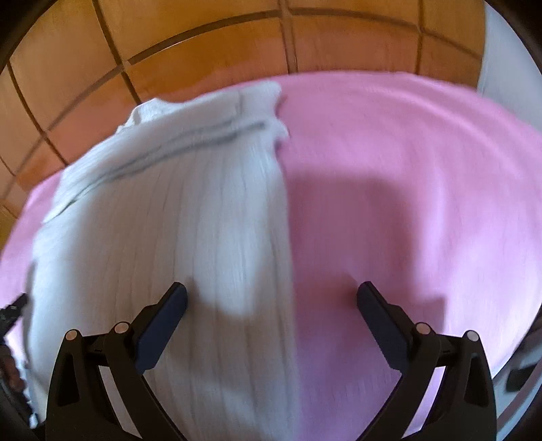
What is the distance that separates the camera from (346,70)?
35.9 centimetres

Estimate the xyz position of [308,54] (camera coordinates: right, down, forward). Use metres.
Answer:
(0.090, -0.407, 0.355)

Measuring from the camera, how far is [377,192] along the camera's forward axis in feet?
0.479

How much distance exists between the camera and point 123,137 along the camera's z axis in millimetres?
240

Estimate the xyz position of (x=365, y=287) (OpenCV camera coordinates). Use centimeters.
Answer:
(5.2, 3.2, 10.2)

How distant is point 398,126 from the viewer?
19.5cm

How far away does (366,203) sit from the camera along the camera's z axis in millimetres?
142

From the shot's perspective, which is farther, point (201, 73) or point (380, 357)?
point (201, 73)

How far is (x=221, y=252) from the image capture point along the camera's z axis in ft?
0.444

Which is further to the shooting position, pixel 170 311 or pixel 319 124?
pixel 319 124

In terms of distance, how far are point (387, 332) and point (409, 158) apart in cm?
16.7

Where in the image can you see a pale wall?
[508, 57]

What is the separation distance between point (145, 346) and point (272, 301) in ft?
0.242

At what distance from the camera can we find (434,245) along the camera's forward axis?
117 millimetres

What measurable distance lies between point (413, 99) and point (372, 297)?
0.360 meters

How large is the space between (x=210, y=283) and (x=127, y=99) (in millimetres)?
539

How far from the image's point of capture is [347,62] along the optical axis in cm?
37.0

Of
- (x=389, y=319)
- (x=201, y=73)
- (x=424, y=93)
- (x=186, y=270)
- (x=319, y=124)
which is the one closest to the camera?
(x=389, y=319)
